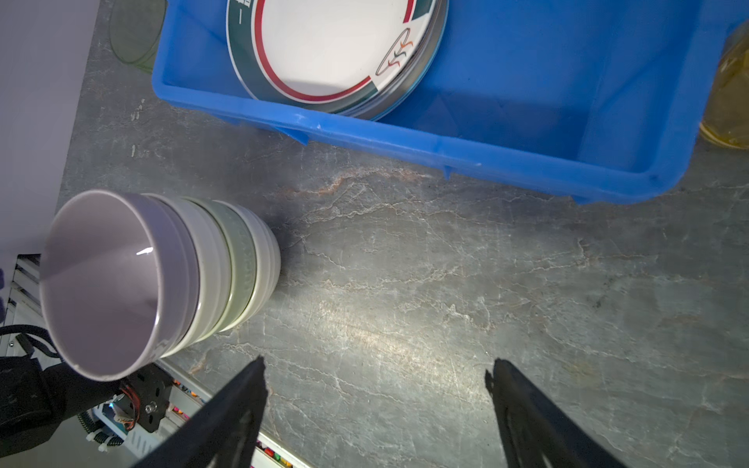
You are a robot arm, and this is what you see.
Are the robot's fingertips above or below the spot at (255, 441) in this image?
above
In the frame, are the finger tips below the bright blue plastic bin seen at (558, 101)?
yes
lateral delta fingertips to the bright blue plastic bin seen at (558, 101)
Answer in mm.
147 millimetres right
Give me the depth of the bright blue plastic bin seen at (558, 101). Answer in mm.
212 millimetres
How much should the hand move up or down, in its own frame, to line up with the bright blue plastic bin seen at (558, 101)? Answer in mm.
76 millimetres up
